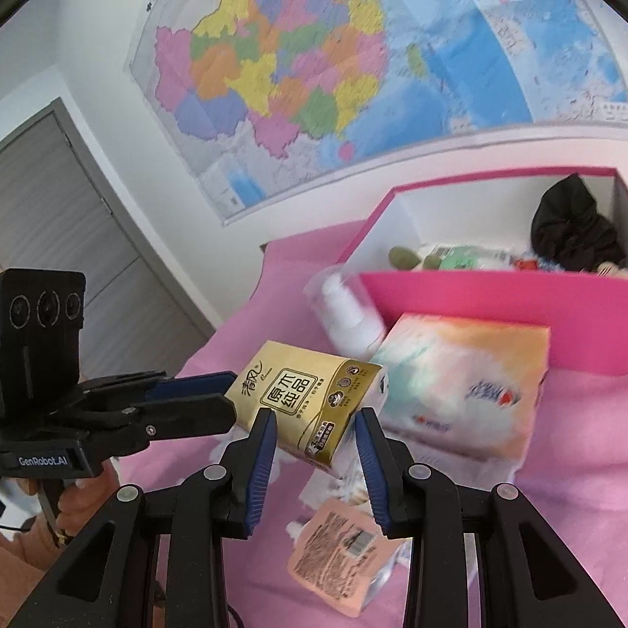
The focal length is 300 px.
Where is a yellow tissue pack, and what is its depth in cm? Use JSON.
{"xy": [308, 395], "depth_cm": 13.3}
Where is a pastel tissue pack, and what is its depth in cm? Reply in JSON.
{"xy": [464, 381], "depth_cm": 16.1}
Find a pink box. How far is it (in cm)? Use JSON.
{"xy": [507, 300], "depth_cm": 16.5}
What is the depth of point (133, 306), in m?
1.238
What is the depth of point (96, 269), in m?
1.098
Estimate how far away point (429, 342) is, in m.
0.197
